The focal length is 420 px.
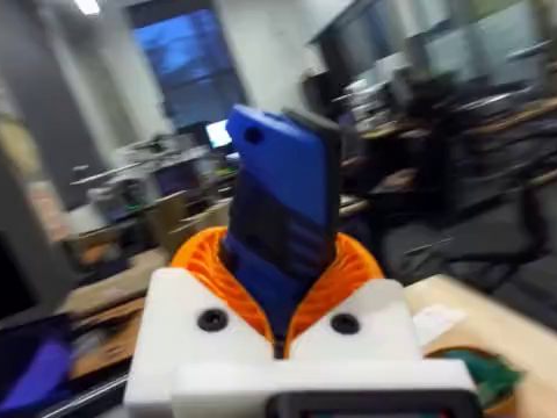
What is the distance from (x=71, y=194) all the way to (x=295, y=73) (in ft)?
13.244

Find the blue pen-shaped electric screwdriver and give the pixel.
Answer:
[282,215]

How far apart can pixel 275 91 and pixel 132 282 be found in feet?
16.854

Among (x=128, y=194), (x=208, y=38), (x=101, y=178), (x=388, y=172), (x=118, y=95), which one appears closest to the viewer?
(x=388, y=172)

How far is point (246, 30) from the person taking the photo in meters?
6.448

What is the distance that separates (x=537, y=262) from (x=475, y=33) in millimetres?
3620

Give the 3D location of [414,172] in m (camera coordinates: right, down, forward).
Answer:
(0.904, -0.244, 2.837)

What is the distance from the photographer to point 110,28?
5.987 metres

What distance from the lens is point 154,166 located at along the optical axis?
4911 mm

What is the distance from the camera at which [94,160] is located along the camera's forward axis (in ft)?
16.218

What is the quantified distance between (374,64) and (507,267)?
15.118 feet

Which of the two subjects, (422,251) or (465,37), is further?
(465,37)

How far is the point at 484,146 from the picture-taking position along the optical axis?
4.007 metres

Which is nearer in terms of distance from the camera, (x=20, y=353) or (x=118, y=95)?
(x=20, y=353)

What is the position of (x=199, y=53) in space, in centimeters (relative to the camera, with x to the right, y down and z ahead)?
(-120.6, -235.3, 638.0)

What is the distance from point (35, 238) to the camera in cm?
254.2

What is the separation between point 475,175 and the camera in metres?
4.010

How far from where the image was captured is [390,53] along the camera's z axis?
5.980 meters
